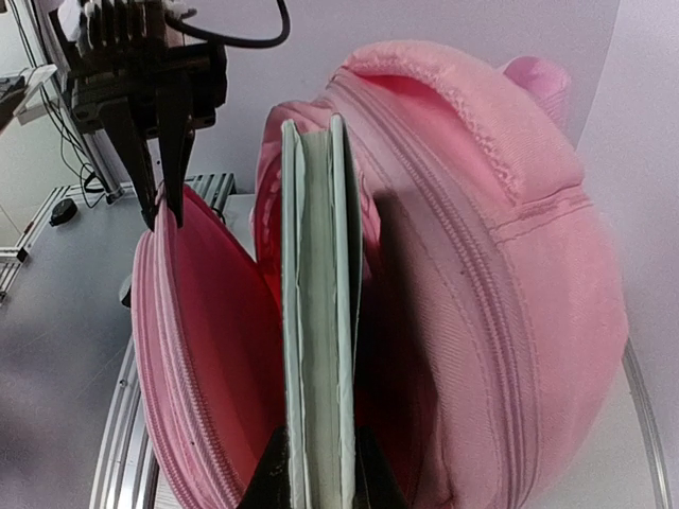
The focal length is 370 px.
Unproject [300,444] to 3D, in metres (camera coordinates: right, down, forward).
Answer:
(-0.007, 0.040, 0.070)

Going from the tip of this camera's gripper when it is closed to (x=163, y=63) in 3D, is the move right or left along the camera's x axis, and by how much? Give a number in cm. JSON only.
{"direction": "left", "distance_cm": 9.9}

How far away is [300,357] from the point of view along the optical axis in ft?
0.245

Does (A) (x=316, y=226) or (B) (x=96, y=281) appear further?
(B) (x=96, y=281)

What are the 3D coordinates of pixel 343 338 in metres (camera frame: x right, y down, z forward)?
(0.002, 0.017, 0.075)

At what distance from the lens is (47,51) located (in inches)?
18.77

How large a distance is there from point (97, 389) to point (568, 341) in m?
0.606

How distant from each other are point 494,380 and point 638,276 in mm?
589

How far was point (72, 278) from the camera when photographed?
0.622 meters

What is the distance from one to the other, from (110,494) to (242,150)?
2.136ft

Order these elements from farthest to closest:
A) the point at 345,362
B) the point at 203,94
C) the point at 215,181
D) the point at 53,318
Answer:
the point at 215,181 → the point at 53,318 → the point at 203,94 → the point at 345,362

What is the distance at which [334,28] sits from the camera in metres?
0.515

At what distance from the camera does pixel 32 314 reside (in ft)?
1.858

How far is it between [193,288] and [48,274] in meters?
0.715

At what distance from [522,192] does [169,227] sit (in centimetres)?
16.4

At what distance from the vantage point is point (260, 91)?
60.7cm

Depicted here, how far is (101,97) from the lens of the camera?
0.536ft

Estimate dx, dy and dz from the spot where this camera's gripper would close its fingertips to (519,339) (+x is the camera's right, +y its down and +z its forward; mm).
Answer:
(56, -25, 8)

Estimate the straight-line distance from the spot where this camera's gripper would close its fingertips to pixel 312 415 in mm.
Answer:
27

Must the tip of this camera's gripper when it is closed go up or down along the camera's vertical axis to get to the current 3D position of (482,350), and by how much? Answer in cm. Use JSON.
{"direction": "up", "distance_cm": 2.2}

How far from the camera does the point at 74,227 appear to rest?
0.723m

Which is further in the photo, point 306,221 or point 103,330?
point 103,330

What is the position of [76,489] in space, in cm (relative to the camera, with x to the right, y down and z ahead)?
(-36.7, 33.7, 36.1)

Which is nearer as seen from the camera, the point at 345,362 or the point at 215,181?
the point at 345,362

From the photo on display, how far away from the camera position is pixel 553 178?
0.108m

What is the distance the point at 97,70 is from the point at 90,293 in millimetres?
570

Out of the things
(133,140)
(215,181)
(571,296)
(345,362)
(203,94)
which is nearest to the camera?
(345,362)
